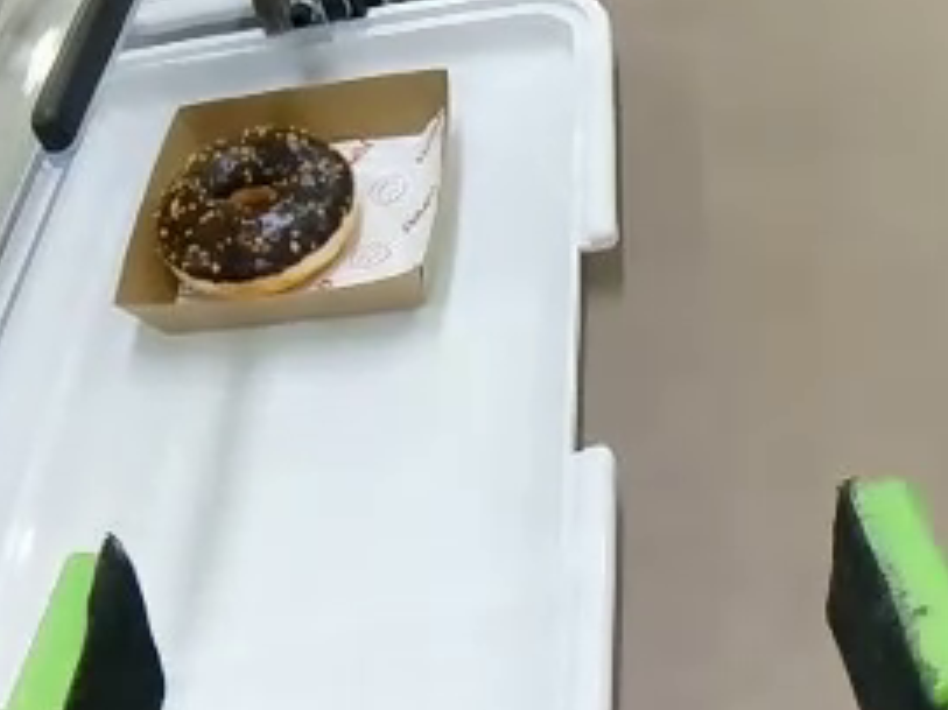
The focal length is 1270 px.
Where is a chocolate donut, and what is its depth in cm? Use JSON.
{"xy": [260, 208], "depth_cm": 56.2}
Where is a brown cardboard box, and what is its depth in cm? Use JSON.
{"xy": [393, 103], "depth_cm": 60.3}
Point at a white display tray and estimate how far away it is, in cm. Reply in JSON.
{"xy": [362, 519], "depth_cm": 46.1}
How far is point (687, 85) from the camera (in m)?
0.590
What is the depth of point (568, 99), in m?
0.589
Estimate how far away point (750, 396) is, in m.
0.459
